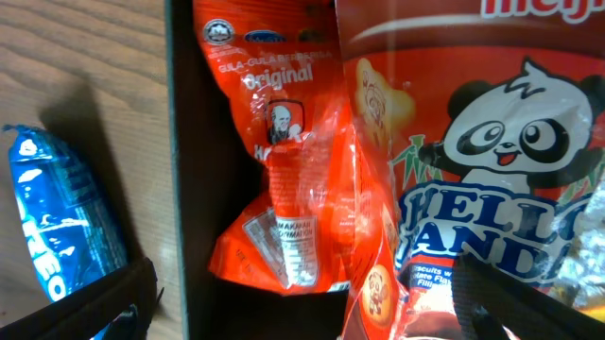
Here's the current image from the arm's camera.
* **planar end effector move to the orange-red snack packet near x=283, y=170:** left: 6 millimeters; up: 21 millimeters
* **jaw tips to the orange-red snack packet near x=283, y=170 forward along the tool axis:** 35 millimeters
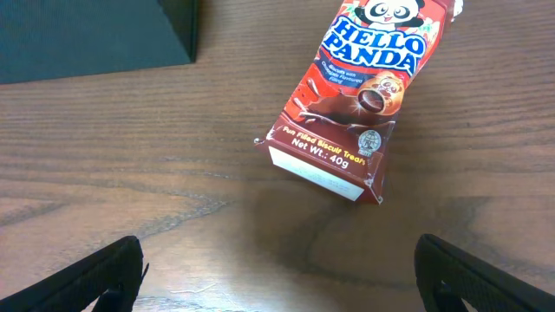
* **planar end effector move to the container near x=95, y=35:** left: 117 millimeters; up: 67 millimeters
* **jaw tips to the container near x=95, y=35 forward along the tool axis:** 125 millimeters
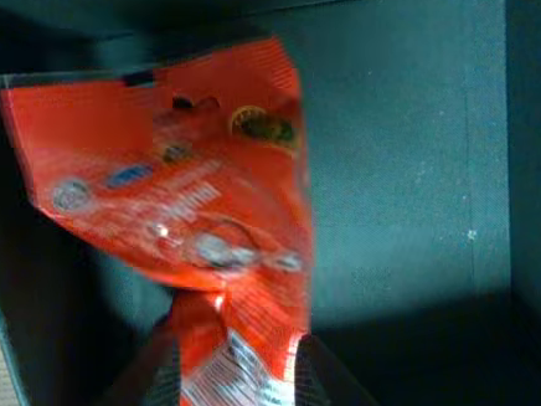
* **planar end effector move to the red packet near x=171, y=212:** left: 16 millimeters; up: 26 millimeters
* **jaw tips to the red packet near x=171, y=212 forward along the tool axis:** 23 millimeters
